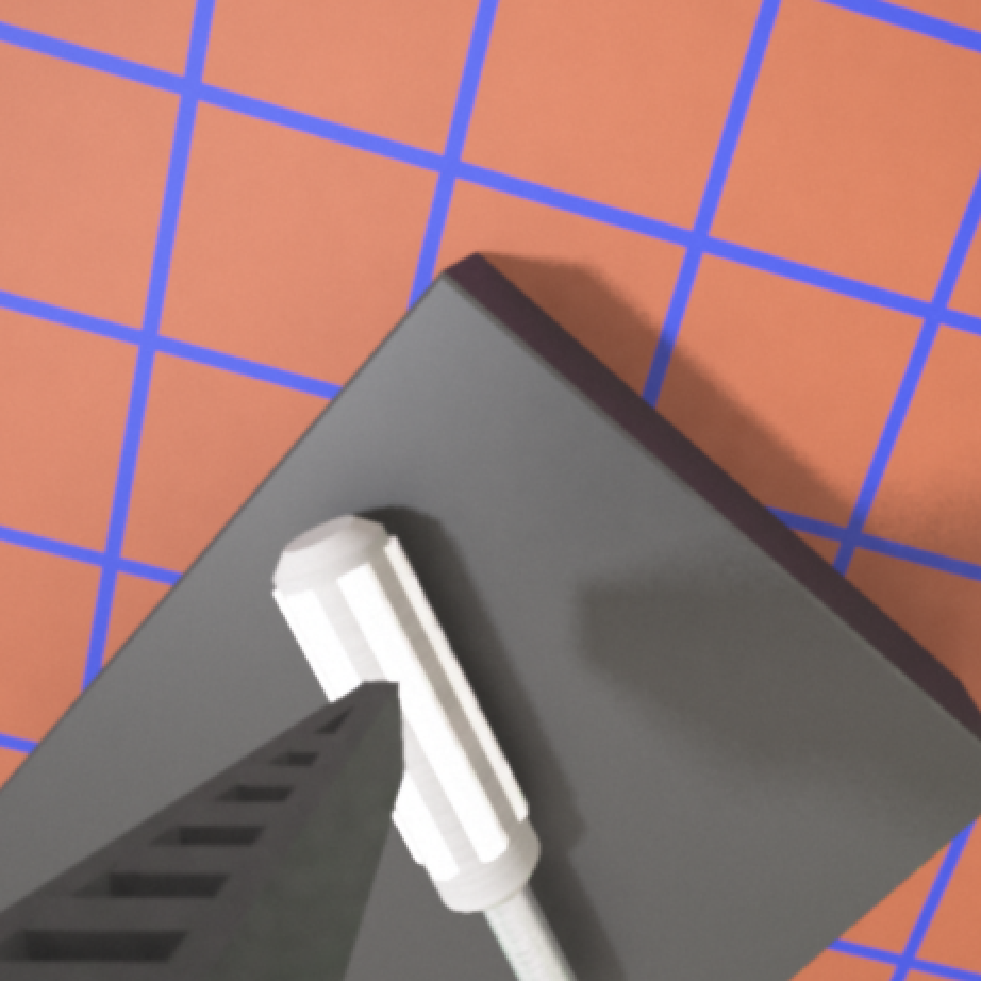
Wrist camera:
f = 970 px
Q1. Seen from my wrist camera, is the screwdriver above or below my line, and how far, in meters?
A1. down by 0.014

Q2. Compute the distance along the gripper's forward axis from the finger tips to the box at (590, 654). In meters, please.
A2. 0.036

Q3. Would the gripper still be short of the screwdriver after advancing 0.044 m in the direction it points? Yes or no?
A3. No

